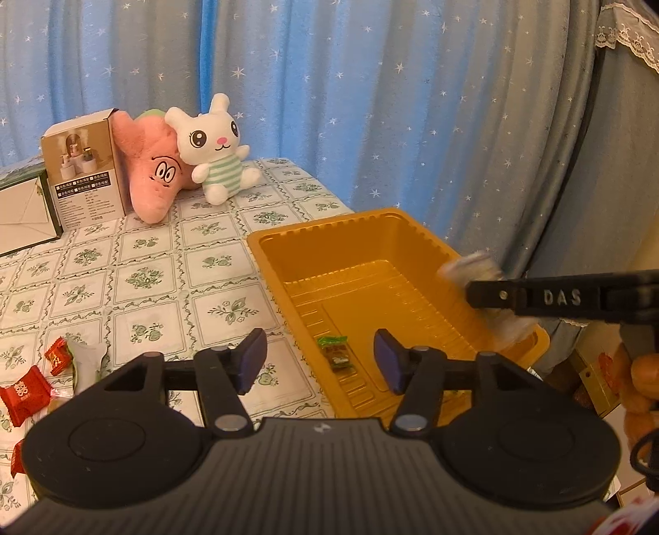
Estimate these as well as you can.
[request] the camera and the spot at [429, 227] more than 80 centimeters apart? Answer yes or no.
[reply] yes
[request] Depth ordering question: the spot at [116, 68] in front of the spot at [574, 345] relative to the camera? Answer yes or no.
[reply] yes
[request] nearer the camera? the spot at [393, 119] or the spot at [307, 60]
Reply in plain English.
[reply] Looking at the spot at [393, 119] and the spot at [307, 60], what sits nearer the lens is the spot at [307, 60].
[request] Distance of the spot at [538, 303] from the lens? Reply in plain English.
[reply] The camera sees the spot at [538, 303] at a depth of 12 centimeters.
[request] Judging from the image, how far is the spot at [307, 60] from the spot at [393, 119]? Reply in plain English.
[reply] As the crow flies, the spot at [307, 60] to the spot at [393, 119] is 27 centimeters.
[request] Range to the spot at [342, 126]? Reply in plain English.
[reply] From where the picture was taken, the spot at [342, 126] is about 75 centimeters away.
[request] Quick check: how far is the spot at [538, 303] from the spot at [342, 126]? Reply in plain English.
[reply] The vector from the spot at [538, 303] to the spot at [342, 126] has a length of 74 centimeters.
